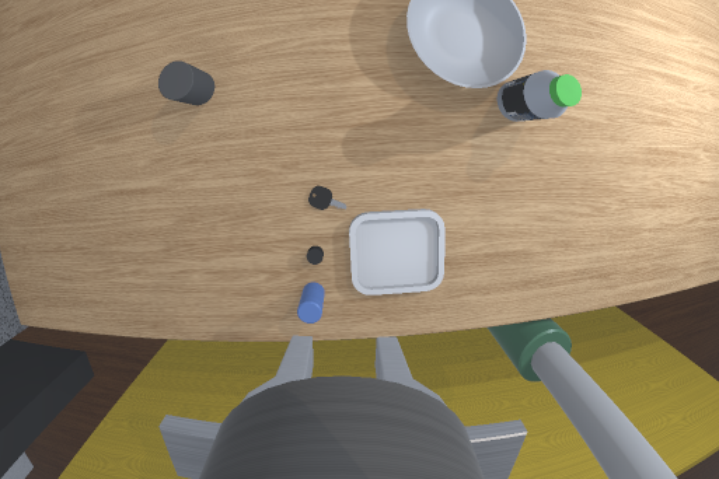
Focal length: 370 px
what's the side-to-side gap from the fingers to the cylinder at column 185, row 83
(in inches) Round it. Reply in plain English.
Answer:
6 inches left.
how much to nudge the hand left or right for the key at column 323, row 199
(in inches) Round it. Reply in plain English.
Answer:
1 inch left or so.
the move, not forward, that aims the claw at the bowl at column 466, row 30? (in inches) Round it. Reply in plain English.
Answer:
5 inches right and 9 inches up in the end effector's frame.
Question for the scene: gripper goes 7.3 inches ahead in its facing direction — is the tray at column 397, row 251 still beyond it?
Answer:
Yes.
